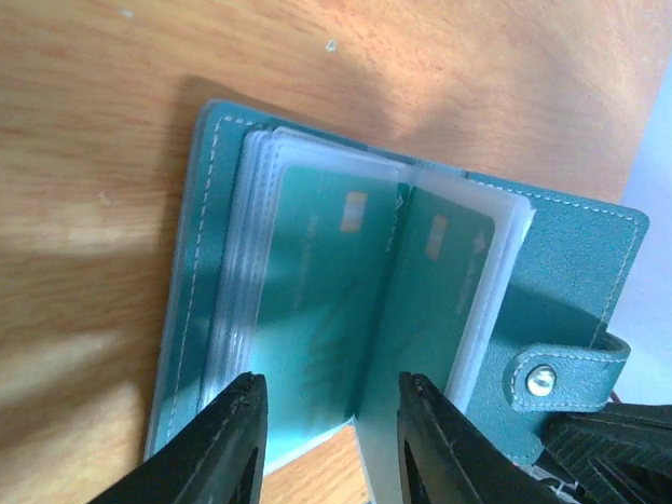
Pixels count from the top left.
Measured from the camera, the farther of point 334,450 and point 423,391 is point 334,450.
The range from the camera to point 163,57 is 7.8cm.
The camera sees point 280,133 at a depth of 8.8cm.
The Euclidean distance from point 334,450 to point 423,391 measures 11.1cm.
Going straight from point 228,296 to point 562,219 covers 10.0cm.
